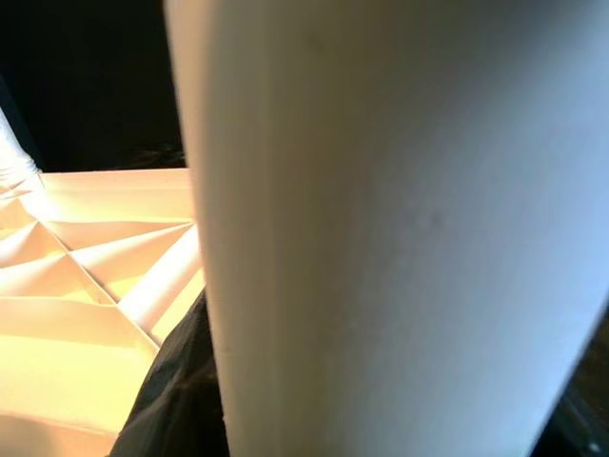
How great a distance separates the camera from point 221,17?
0.047 m

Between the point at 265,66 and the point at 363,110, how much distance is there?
0.043 ft

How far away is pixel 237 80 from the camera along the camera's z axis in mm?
49

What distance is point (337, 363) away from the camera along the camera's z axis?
0.059 m

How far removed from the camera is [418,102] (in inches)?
1.77

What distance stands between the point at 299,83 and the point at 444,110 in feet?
0.058

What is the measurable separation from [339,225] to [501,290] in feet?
0.080

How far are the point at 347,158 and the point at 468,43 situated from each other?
0.73 inches

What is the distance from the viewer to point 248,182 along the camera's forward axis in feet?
0.172

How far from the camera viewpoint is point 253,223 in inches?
2.14

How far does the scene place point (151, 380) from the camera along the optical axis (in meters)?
0.064

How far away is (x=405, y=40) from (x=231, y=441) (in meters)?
0.070

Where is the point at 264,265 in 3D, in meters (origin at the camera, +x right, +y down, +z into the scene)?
(-0.006, 0.006, 0.056)

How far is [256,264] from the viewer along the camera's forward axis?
0.057 metres

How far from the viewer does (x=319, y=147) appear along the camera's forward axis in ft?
0.157

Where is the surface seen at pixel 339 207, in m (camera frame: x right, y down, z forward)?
(0.004, -0.002, 0.050)

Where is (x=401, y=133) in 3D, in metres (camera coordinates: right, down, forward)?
(0.011, -0.011, 0.046)
